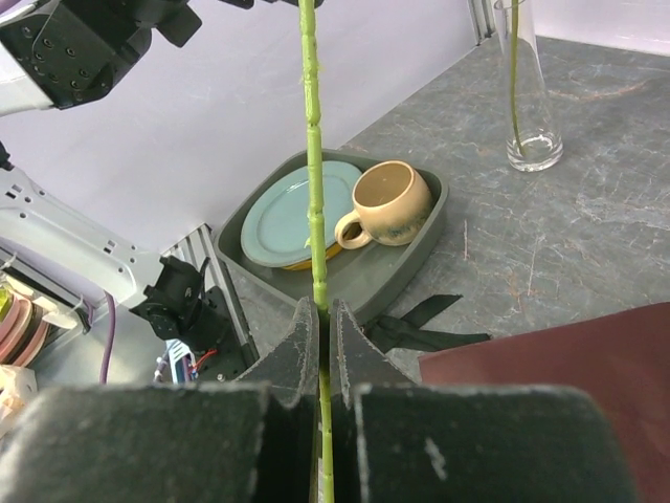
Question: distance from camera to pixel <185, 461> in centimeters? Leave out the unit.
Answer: 3.0

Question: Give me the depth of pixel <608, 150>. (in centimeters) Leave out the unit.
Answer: 51.3

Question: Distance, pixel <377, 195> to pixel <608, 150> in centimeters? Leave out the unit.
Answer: 29.8

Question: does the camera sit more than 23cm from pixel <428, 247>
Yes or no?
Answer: yes

